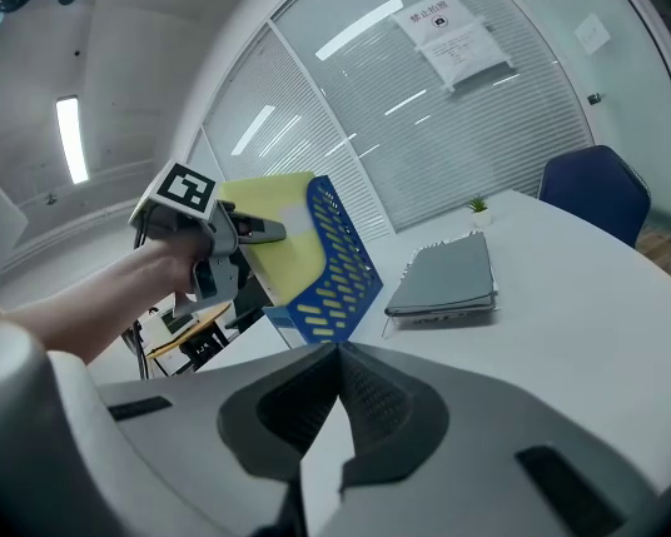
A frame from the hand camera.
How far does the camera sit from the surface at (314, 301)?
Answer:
I'd estimate 0.302 meters.
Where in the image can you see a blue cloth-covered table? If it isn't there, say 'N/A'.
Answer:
N/A
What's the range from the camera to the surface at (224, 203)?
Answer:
Roughly 0.183 meters from the viewpoint.
